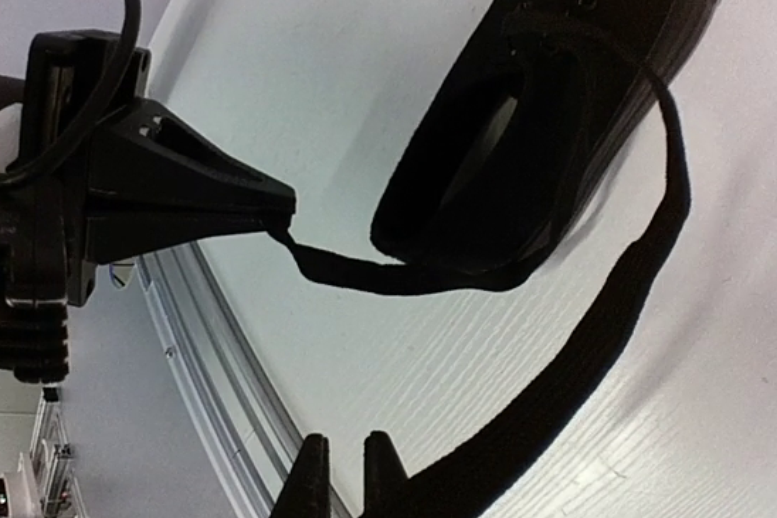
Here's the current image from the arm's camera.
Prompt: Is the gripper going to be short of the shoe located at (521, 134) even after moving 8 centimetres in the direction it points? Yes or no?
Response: Yes.

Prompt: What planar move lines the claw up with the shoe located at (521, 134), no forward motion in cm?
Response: 6.4 to the right and 3.2 up

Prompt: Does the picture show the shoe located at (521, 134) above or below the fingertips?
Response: Above.

